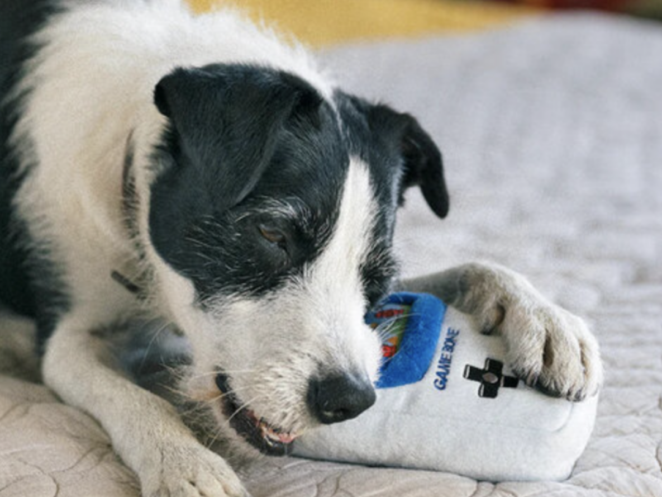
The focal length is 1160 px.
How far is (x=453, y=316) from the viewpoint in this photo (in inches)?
49.2

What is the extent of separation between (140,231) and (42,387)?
21 centimetres

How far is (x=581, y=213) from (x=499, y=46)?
4.03ft

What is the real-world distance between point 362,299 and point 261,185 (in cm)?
16

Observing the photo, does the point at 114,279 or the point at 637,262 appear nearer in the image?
the point at 114,279

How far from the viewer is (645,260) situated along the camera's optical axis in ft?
5.69

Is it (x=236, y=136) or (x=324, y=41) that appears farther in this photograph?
(x=324, y=41)

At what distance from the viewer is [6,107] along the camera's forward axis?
1.47 m

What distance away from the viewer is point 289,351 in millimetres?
1113

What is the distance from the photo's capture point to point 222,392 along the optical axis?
1.17 m

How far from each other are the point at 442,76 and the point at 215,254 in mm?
1734

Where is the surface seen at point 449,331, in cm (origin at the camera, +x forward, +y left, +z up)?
(122, -12, -9)

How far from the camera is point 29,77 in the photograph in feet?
4.82

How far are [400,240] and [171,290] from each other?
1.17 ft

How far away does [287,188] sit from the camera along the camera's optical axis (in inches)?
45.7

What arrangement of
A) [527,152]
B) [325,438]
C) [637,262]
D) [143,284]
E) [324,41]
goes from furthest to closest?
[324,41]
[527,152]
[637,262]
[143,284]
[325,438]

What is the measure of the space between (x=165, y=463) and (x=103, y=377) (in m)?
0.21

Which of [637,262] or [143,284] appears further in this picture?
[637,262]

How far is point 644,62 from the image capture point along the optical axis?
295 cm

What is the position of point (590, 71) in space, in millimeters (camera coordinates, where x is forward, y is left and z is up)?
(2883, -632, 433)

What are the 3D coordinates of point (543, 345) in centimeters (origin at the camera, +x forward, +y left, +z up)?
(116, -21, -10)

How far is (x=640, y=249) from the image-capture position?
177 centimetres

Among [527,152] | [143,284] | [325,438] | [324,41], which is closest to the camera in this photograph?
[325,438]
